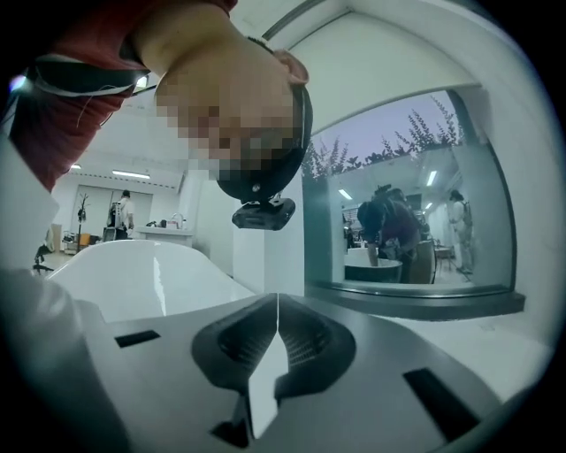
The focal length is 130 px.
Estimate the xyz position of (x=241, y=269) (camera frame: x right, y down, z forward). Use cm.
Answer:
(-13.6, 14.6, 45.1)

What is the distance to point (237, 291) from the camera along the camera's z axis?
1.247ft

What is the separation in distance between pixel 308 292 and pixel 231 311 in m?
0.565

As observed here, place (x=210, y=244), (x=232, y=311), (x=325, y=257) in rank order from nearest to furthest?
(x=232, y=311) < (x=325, y=257) < (x=210, y=244)

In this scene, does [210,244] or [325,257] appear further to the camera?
[210,244]

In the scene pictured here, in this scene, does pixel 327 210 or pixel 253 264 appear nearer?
pixel 253 264

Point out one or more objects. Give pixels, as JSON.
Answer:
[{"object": "glass partition", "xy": [406, 213]}]

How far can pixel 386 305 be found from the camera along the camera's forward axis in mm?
330

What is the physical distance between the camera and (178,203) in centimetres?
425.3

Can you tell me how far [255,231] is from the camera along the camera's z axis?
41.5 centimetres

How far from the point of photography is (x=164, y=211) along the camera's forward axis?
3.856 m

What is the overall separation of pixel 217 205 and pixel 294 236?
3.131ft

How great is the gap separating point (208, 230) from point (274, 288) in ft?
3.867

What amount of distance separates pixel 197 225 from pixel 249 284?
1678 millimetres

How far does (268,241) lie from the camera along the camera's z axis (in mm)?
389

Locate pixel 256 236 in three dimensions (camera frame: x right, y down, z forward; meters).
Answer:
(-0.076, 0.026, 0.408)

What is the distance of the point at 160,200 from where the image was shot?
378.9 centimetres

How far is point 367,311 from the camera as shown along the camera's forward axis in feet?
1.194
